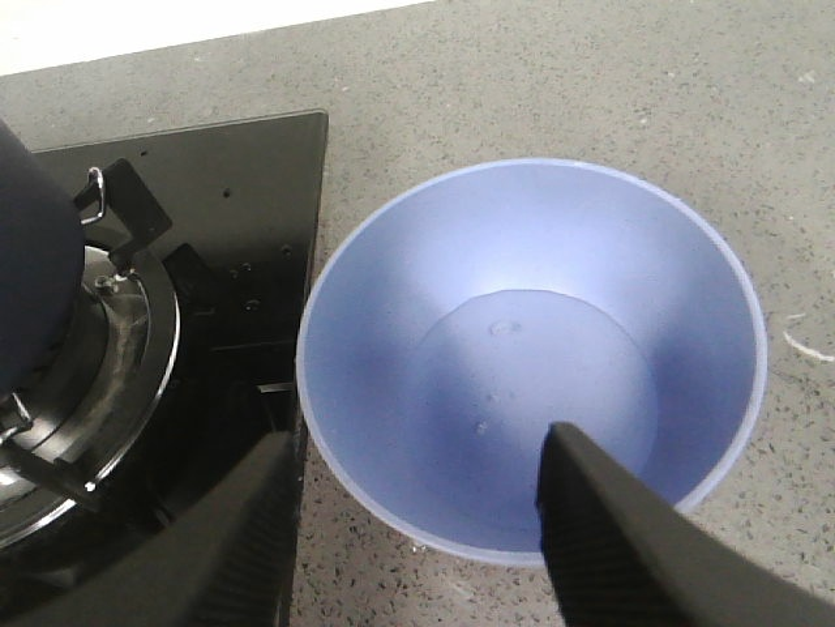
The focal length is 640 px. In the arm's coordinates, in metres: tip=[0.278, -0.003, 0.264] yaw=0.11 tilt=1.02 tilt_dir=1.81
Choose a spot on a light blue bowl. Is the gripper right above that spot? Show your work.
Light blue bowl: at (523, 294)
Where the gripper would land: (478, 569)
Gap right in the image ≈ 0.023 m
Gap up in the image ≈ 0.128 m
Image right, in the arm's axes = (cos(yaw), sin(yaw)) = (cos(0.11), sin(0.11)) = (0.994, 0.110)
Image up, in the arm's axes = (-sin(yaw), cos(yaw)) = (-0.110, 0.994)
Move = gap right × image right + gap up × image up = 0.023 × (0.994, 0.110) + 0.128 × (-0.110, 0.994) = (0.009, 0.130) m
Target = tip + move = (0.278, -0.003) + (0.009, 0.130) = (0.287, 0.127) m
Length of the move = √(0.009² + 0.130²) = 0.130 m
Lined up (within 0.02 m)? 0.130 ≥ 0.02, so no
